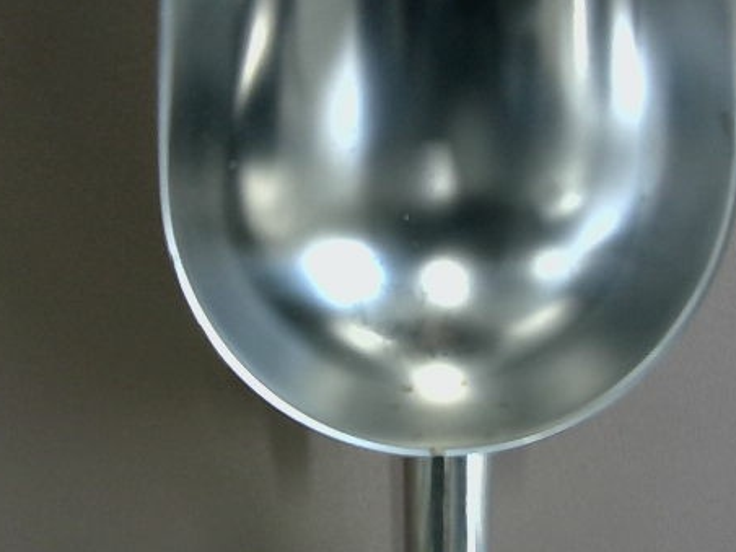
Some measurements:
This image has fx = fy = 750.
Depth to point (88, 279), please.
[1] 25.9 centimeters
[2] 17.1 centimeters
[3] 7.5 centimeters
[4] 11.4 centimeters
[2]

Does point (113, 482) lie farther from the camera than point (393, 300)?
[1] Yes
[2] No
[1]

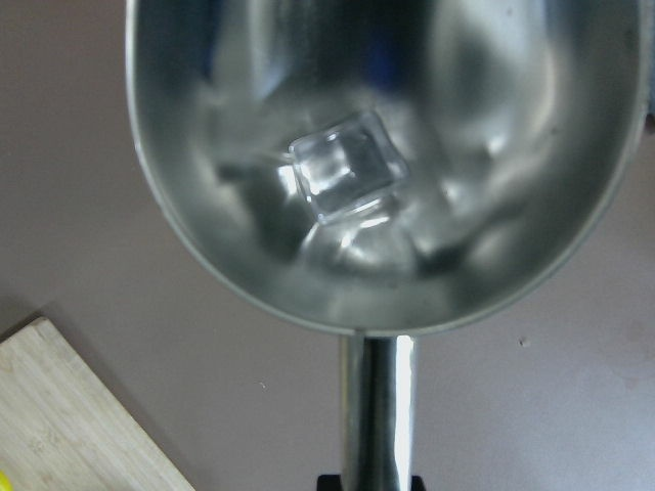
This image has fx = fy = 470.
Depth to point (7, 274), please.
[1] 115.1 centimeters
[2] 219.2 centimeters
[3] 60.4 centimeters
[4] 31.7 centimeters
[4]

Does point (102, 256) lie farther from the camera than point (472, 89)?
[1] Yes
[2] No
[1]

